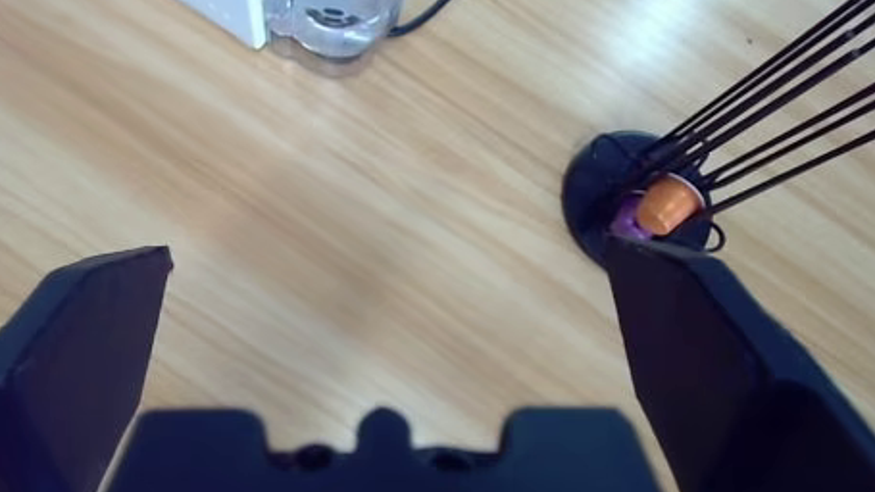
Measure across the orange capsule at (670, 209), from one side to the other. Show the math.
True size ≈ 2.9 cm
Edge pixels: (651, 185), (682, 224)
Apparent size = √((682 - 651)² + (224 - 185)²) = 50 px
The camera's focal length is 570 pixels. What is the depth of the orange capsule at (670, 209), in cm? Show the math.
Distance from the camera = focal length × true size / apparent size = 570 × 2.9 / 50 = 33.1 cm
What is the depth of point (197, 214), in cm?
36.9
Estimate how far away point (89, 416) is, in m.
0.088
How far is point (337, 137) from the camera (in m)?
0.394
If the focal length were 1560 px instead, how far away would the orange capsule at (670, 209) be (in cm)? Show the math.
Distance from the camera = focal length × true size / apparent size = 1560 × 2.9 / 50 = 90.5 cm
